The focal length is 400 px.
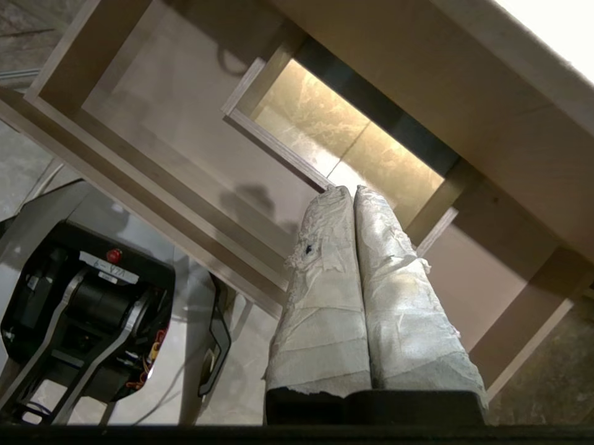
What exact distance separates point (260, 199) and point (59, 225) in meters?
0.420

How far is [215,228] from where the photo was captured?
0.687 meters

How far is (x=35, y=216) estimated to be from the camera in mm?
801

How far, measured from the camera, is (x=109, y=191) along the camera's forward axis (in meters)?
0.573

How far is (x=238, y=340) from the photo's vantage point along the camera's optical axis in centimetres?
109.5

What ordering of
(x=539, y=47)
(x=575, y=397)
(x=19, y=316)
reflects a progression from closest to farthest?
(x=539, y=47)
(x=575, y=397)
(x=19, y=316)

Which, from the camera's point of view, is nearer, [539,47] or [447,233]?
[539,47]

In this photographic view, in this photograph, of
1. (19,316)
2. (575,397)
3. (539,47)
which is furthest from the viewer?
(19,316)

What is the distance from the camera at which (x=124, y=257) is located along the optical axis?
830 mm

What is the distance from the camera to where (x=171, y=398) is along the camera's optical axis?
876 millimetres

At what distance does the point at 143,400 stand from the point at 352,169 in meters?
0.674

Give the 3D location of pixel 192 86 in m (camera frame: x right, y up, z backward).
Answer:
(-0.178, 0.234, -0.692)

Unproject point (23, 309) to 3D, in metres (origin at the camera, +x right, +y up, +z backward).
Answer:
(-0.559, -0.178, -0.839)

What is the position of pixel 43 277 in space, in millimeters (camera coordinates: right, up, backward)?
(-515, -111, -833)

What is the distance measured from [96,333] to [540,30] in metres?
0.948

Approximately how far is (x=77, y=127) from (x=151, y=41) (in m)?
0.190

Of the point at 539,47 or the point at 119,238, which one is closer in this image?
the point at 539,47

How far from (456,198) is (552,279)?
0.777 ft

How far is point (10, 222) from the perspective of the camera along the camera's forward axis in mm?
835

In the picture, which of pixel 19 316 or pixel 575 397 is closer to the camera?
pixel 575 397

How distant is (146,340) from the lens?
2.974 ft

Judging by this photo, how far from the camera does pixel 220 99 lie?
2.282 feet

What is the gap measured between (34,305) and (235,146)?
54.5 cm
